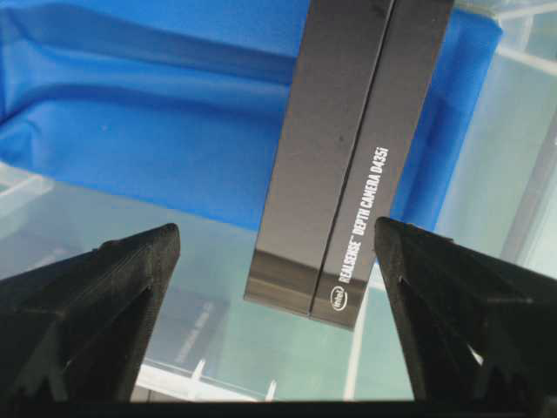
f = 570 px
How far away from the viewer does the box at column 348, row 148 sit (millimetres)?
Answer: Roughly 226 millimetres.
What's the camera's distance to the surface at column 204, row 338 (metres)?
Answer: Roughly 0.365 metres.
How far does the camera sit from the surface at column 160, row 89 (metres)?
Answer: Roughly 0.326 metres.
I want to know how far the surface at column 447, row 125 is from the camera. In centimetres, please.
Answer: Roughly 30.3 centimetres.
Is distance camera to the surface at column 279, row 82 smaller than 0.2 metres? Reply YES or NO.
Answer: NO.
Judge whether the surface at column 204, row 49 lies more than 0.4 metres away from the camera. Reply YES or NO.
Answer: NO.
